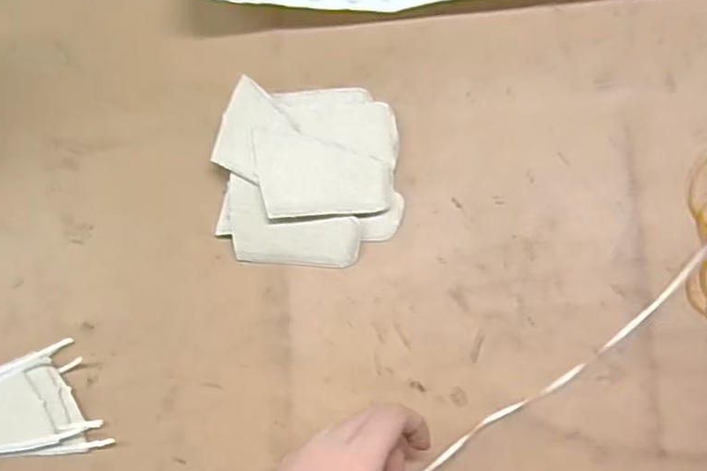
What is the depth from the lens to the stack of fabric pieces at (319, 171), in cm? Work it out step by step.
Opposite edges: (210, 156), (398, 156)
True span across the view ≈ 12.0 cm
Apparent span = 398 - 210 = 188 px
Focal length ≈ 600 px
Distance from the camera = focal length * true span / apparent span = 600 * 12.0 / 188 = 38.3 cm
